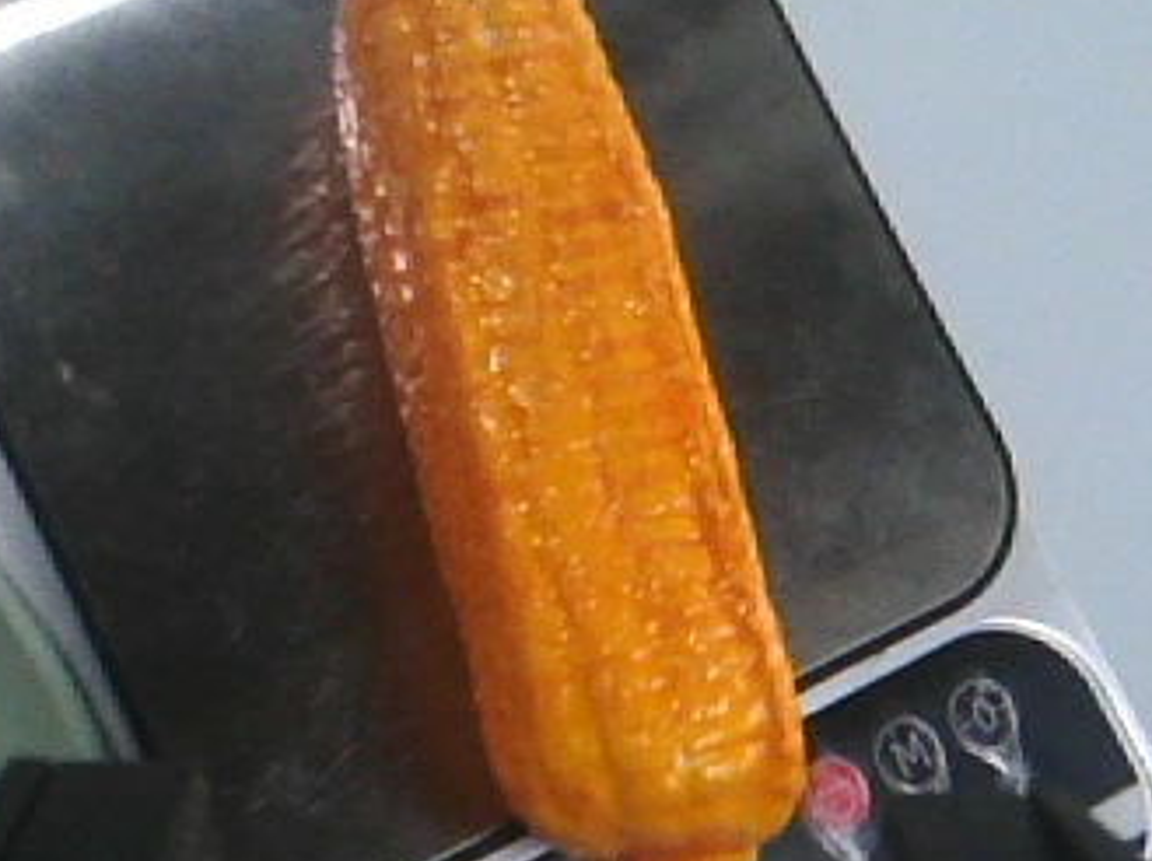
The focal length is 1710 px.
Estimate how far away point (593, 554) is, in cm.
20.1
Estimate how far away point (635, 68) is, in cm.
26.1
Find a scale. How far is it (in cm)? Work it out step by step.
Location: (71, 141)
Opposite edges: (95, 701), (925, 302)
Apparent span = √((925 - 95)² + (701 - 302)²) = 921 px
Real span ≈ 13.6 cm
Depth = focal length · real span / apparent span = 1710 · 13.6 / 921 = 25.3 cm
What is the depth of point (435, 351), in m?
0.212
